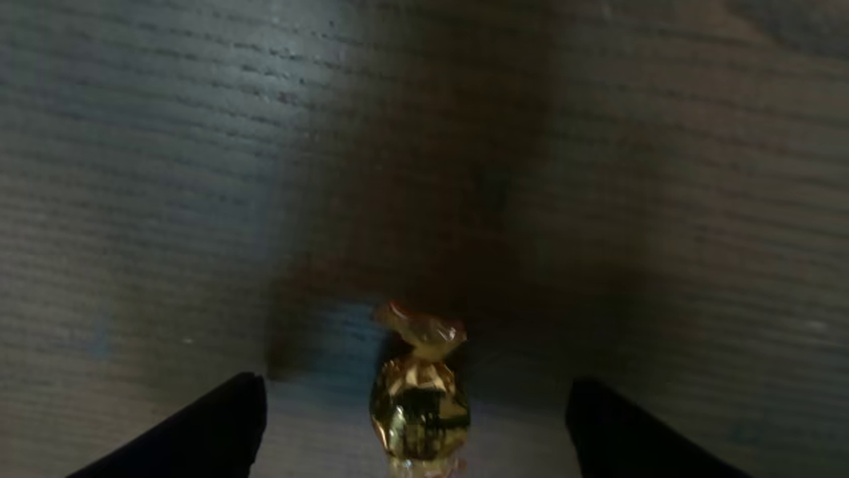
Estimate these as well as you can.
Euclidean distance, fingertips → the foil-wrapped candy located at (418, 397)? 8 mm.
